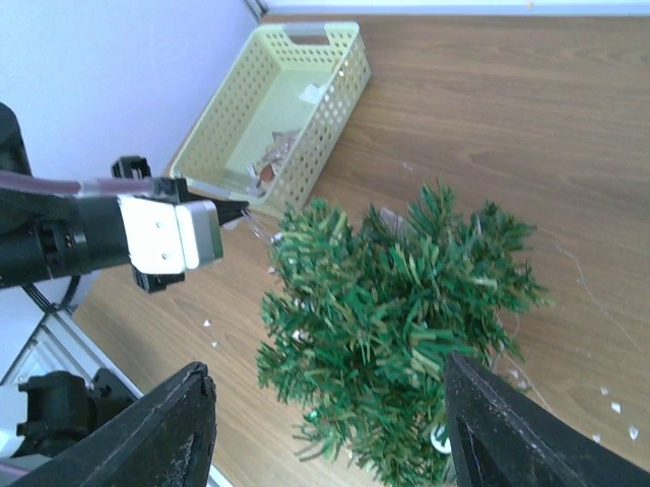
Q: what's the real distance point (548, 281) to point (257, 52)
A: The real-world distance between point (548, 281) and point (257, 52) is approximately 56.2 cm.
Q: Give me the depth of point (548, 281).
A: The depth at point (548, 281) is 39.6 cm.
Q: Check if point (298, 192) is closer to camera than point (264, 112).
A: Yes
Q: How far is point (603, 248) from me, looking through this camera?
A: The camera sees point (603, 248) at a depth of 38.6 cm.
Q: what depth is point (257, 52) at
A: The depth at point (257, 52) is 66.3 cm.
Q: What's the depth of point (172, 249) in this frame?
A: Point (172, 249) lies at roughly 24.5 cm from the camera.
